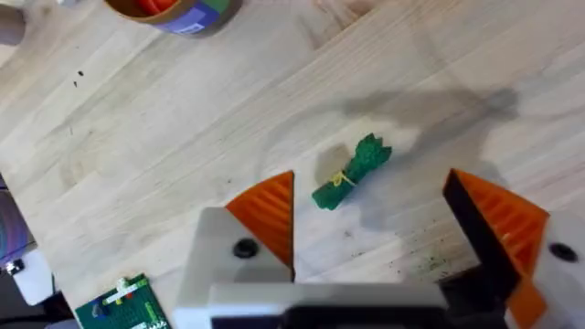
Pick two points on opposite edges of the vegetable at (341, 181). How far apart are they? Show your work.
Physical span ≈ 9.8 cm
Edges: (318, 205), (382, 141)
Span in pixels = √((382 − 318)² + (205 − 141)²) = 91 px
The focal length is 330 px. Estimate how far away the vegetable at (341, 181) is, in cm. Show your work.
Distance from the camera = focal length × physical span / span in pixels = 330 × 9.8 / 91 = 35.5 cm
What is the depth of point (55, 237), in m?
0.54
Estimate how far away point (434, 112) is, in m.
0.34
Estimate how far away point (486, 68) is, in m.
0.32
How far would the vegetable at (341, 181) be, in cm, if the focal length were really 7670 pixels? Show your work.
Distance from the camera = focal length × physical span / span in pixels = 7670 × 9.8 / 91 = 826.0 cm
